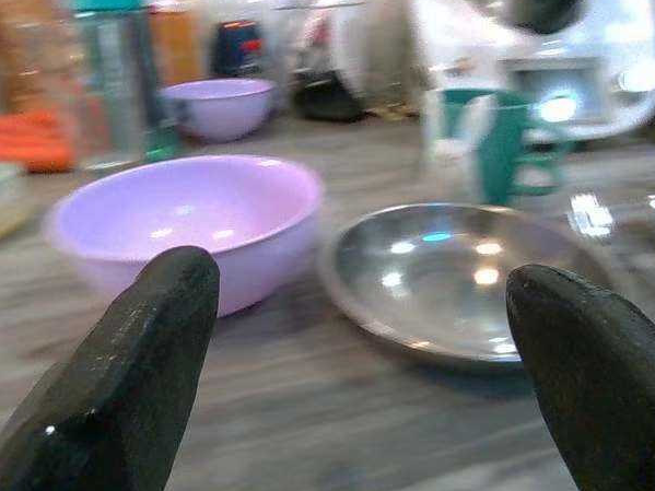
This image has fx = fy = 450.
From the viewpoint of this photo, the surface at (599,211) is 13.9 in away.
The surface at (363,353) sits 8.6 in from the camera.
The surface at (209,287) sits 3.7 in from the camera.
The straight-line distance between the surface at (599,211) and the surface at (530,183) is 2.3 in.
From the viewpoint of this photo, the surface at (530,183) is 15.1 in away.
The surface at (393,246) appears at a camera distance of 11.1 in.
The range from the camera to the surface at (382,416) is 7.4 in.
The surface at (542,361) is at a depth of 3.3 in.
